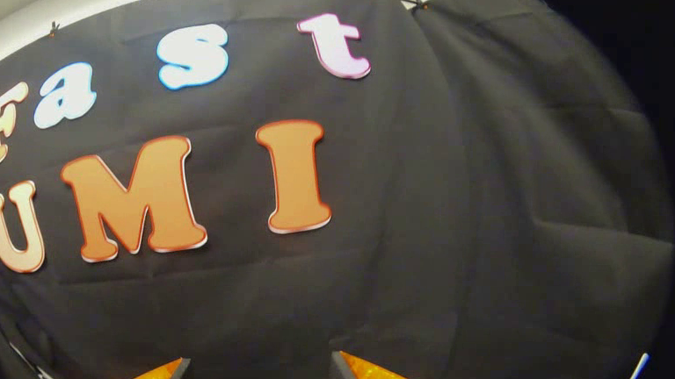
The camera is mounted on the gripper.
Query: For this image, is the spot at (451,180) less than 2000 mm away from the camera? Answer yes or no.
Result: Yes.
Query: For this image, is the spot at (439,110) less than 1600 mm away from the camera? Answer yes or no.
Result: Yes.
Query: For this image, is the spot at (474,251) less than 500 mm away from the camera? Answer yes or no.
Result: No.
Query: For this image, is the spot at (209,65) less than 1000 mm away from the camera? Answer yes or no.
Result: Yes.
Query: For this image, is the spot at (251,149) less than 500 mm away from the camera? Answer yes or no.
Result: No.
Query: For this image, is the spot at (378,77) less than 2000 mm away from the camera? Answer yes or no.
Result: Yes.
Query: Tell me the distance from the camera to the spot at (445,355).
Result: 850 mm.
